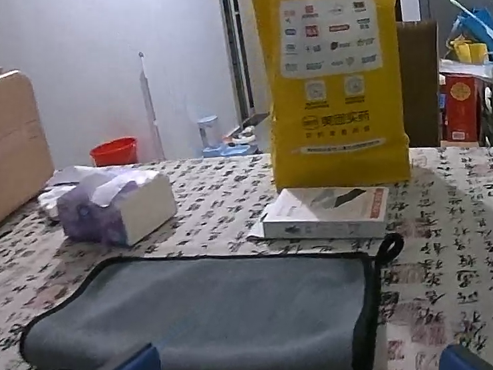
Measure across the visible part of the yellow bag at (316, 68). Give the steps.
Actual size ~ 16.0 cm
Endpoints: (266, 72), (398, 64)
Size in the image = sqrt((398 - 266)**2 + (72 - 64)**2) = 132 px
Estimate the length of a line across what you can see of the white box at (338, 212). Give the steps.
Actual size ~ 13.3 cm
Endpoints: (264, 213), (385, 212)
Size in the image = sqrt((385 - 264)**2 + (213 - 212)**2) = 121 px
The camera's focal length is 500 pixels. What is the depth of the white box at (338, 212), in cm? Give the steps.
Distance from the camera = focal length * actual size / size in the image = 500 * 13.3 / 121 = 55.0 cm
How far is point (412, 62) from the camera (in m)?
1.218
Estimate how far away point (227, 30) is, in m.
3.510
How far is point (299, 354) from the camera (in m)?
0.318
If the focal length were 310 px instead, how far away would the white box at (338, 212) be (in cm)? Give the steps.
Distance from the camera = focal length * actual size / size in the image = 310 * 13.3 / 121 = 34.1 cm
